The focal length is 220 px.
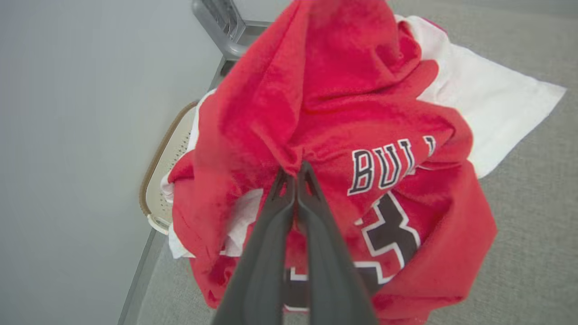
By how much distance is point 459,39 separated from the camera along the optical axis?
0.202 m

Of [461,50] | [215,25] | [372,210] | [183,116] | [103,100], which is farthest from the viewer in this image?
[215,25]

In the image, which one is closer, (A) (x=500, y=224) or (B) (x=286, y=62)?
(B) (x=286, y=62)

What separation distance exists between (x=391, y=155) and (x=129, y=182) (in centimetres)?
54.4

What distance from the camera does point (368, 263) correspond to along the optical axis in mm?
113

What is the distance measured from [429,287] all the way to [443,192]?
53 millimetres

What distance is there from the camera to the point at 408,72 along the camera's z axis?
15.6cm

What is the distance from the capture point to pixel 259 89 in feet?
0.372

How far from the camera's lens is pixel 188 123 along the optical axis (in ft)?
1.817

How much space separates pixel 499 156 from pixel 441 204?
0.076 metres

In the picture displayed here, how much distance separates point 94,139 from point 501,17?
0.611 m

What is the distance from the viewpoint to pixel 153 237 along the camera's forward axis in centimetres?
55.1

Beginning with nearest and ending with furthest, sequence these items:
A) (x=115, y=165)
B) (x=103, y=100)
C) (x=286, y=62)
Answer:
(x=286, y=62)
(x=103, y=100)
(x=115, y=165)

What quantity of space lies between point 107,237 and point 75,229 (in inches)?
2.76

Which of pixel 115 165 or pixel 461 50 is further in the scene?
pixel 115 165

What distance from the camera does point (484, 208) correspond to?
12.5cm

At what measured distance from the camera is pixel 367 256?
0.379 feet

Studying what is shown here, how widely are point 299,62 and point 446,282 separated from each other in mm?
144

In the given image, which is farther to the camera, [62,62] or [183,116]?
[183,116]

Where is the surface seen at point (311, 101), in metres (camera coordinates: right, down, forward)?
(0.014, -0.032, 0.131)

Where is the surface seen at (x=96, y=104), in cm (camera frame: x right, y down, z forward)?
(-34.8, -9.1, 38.8)

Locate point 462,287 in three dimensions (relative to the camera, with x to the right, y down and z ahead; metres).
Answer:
(0.099, 0.076, 0.120)

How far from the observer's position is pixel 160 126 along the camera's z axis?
523 millimetres
